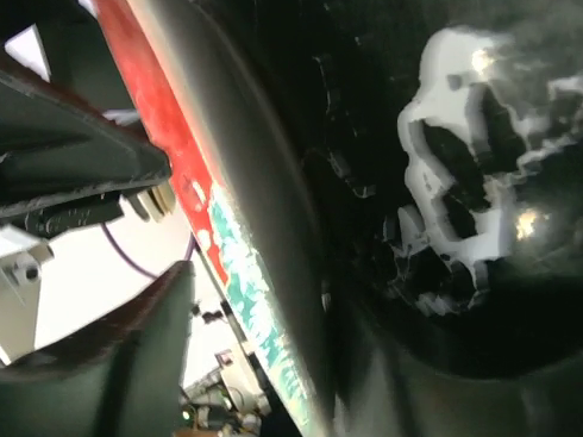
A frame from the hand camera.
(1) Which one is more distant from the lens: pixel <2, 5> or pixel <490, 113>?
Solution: pixel <2, 5>
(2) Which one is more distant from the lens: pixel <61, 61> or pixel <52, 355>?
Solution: pixel <61, 61>
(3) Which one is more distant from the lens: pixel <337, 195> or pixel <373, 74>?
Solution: pixel <337, 195>
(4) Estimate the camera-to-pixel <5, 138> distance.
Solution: 176 millimetres
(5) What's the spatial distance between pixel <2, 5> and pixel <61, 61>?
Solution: 44 millimetres
